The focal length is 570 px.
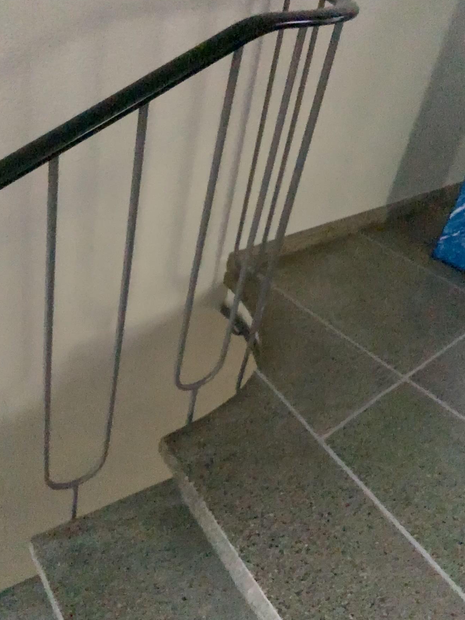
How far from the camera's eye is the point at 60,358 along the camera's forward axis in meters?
1.66

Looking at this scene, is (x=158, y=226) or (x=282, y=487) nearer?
(x=282, y=487)

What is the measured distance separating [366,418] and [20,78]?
1.16 m

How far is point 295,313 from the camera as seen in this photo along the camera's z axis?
1836mm

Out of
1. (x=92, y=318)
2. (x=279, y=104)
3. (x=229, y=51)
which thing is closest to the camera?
(x=229, y=51)

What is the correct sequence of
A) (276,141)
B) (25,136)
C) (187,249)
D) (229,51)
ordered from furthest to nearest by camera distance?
(187,249) > (276,141) > (25,136) > (229,51)

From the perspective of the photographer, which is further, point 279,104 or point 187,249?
point 187,249

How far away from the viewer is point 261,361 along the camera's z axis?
163 centimetres

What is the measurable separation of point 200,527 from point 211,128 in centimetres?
104

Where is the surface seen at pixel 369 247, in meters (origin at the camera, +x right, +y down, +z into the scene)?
(0.58, -0.26, 2.38)

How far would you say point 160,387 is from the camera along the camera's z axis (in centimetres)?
209

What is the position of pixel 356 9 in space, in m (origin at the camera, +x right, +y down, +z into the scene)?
(0.28, -0.67, 1.25)

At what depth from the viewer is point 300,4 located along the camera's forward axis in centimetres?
149

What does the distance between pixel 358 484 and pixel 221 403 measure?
1.36ft

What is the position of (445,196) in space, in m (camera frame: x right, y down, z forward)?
(1.11, -0.59, 2.93)

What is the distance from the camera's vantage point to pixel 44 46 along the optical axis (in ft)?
3.75

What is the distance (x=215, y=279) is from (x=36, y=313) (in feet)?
2.23

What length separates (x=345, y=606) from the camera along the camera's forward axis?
1.09 metres

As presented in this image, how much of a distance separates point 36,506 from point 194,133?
4.38 feet

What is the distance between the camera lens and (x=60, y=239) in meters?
1.43

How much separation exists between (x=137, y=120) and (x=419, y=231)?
198cm

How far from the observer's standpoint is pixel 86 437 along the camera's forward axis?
1961 millimetres

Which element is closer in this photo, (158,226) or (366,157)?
(158,226)
